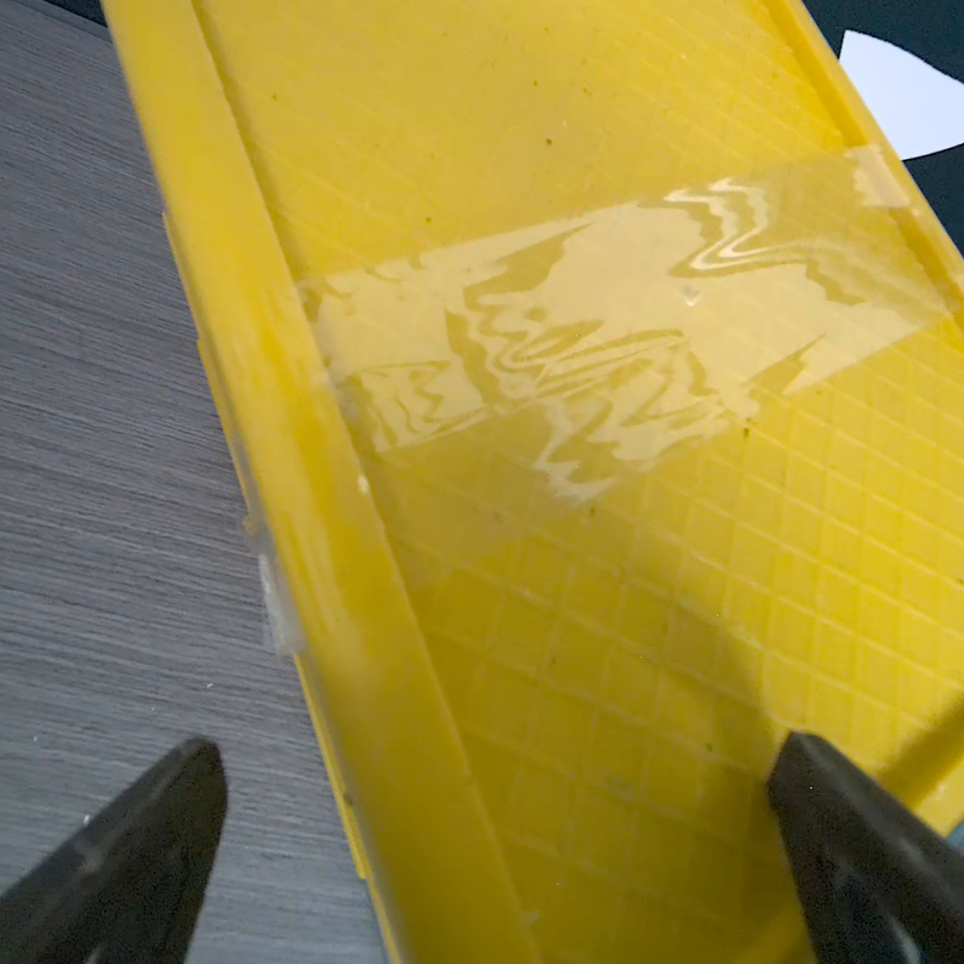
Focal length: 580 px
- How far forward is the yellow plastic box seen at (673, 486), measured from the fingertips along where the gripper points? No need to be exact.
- 0.03 m
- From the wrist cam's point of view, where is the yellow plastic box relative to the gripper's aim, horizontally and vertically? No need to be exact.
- 0.03 m to the right; 0.03 m up
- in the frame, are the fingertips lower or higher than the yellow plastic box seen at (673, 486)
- lower
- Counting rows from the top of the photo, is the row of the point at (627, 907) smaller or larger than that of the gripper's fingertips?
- larger
